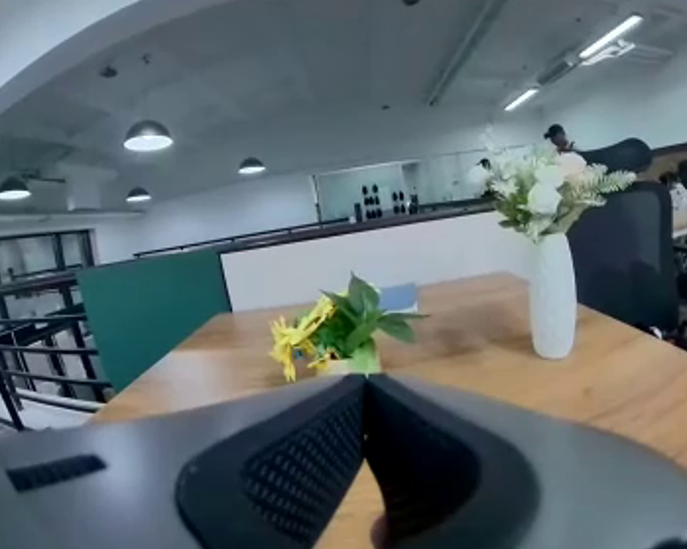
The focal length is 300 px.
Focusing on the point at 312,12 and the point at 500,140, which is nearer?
the point at 312,12

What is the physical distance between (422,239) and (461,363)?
0.53 metres

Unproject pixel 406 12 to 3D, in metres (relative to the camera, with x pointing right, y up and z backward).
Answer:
(0.707, 3.068, -2.642)

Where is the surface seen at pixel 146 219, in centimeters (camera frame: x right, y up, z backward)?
(-377.3, 94.8, -508.8)

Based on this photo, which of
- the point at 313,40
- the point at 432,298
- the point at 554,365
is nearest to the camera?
the point at 554,365

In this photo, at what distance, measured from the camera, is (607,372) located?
341 mm

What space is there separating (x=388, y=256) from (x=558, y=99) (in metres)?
6.14

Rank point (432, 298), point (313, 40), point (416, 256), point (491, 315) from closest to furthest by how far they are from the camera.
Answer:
1. point (491, 315)
2. point (432, 298)
3. point (416, 256)
4. point (313, 40)

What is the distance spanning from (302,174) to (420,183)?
2.08m

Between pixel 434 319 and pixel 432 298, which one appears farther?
pixel 432 298

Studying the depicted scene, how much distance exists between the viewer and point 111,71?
258.5cm

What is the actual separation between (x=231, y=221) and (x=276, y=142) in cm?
160.1

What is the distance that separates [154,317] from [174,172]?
16.193ft

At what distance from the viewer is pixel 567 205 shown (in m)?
0.36

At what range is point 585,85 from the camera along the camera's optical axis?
11.938 feet

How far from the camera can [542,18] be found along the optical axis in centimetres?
251.6

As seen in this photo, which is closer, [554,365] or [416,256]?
[554,365]

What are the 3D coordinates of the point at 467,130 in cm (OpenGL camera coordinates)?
(221.9, 254.4, -463.4)

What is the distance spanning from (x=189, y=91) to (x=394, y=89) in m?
3.32

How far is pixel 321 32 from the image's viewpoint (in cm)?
292.8

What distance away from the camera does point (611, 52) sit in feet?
7.61

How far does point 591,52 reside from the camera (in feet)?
8.06

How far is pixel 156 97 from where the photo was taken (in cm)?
354.4
